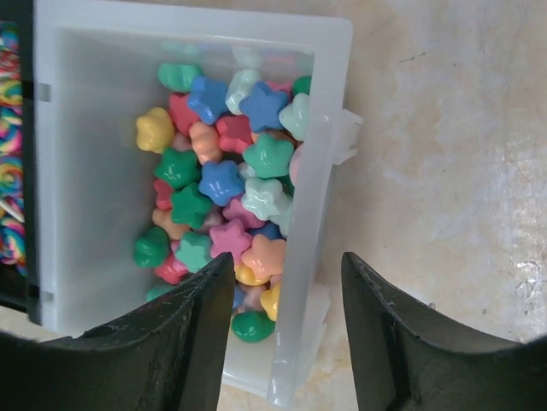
Prompt: Give me the depth of the surface at (2, 265). [metres]
Response: 0.248 m

Prompt: Identify the one closer to the camera: the star bin at pixel (315, 188) or the star candies at pixel (221, 185).
Response: the star bin

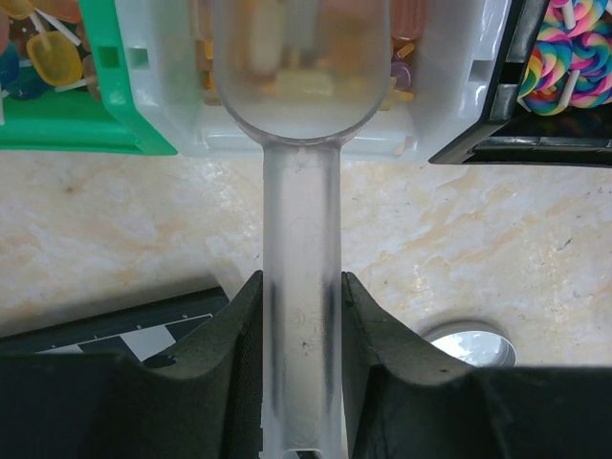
Prompt: Give me the depth of the green bin at pixel (113, 104). [metres]
Response: 0.142 m

Prompt: Identify the one closer to the camera: the surface at (452, 134) or the surface at (91, 182).
Response: the surface at (452, 134)

